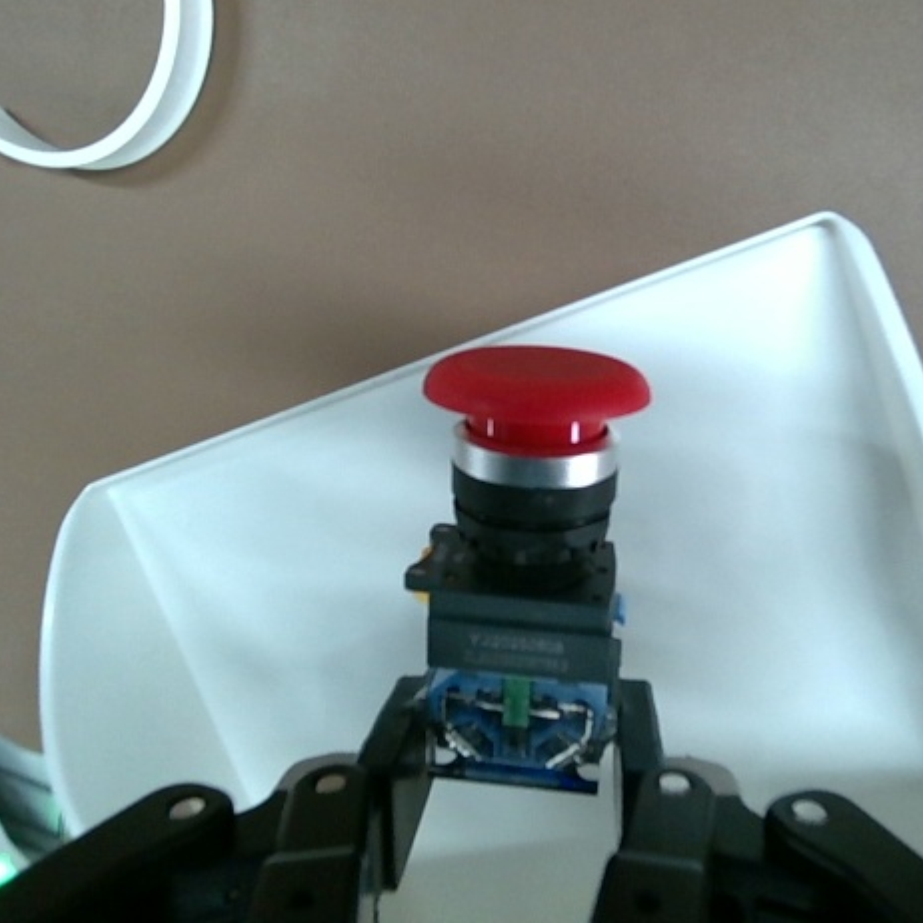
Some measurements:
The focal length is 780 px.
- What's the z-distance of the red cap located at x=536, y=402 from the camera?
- 12.5 centimeters
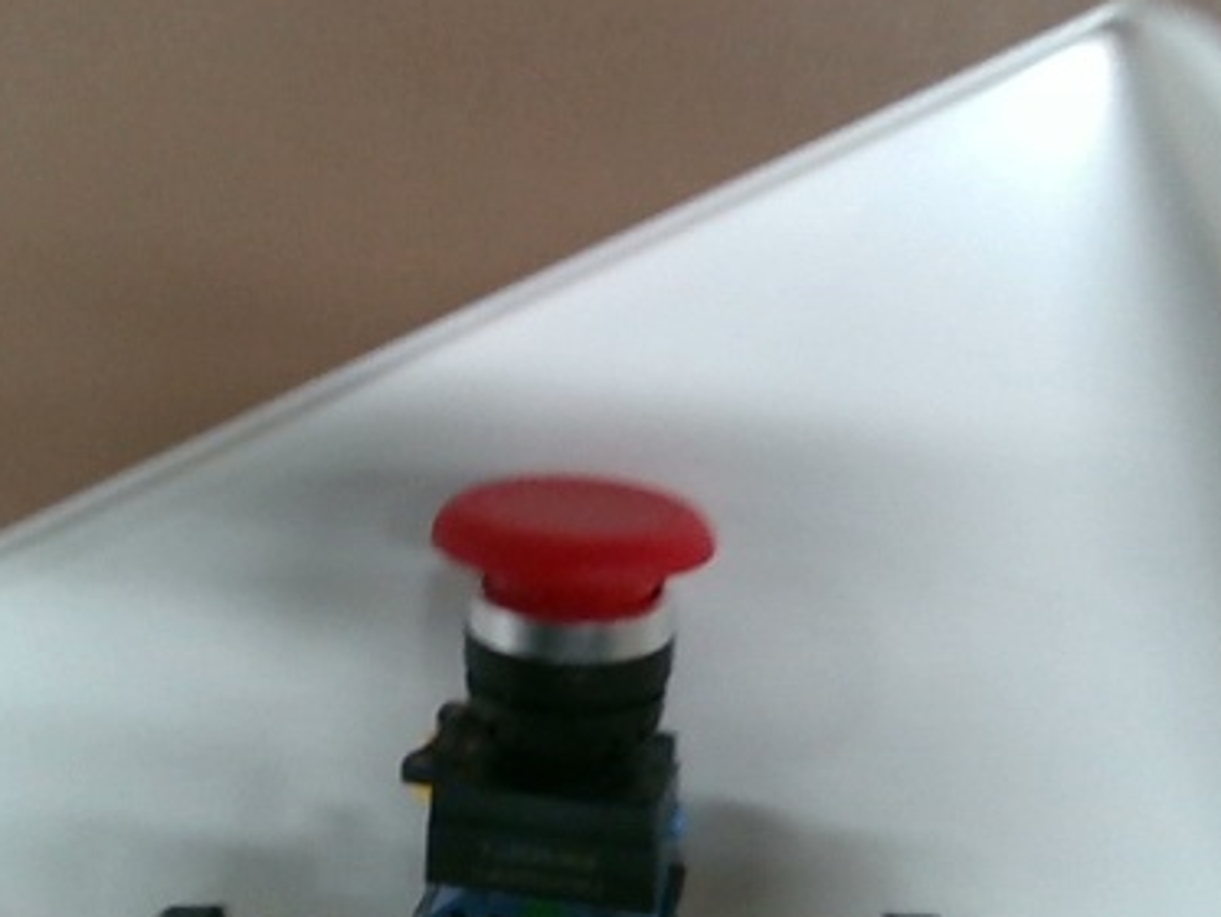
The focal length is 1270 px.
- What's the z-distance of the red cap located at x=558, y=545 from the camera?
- 17.7 centimeters
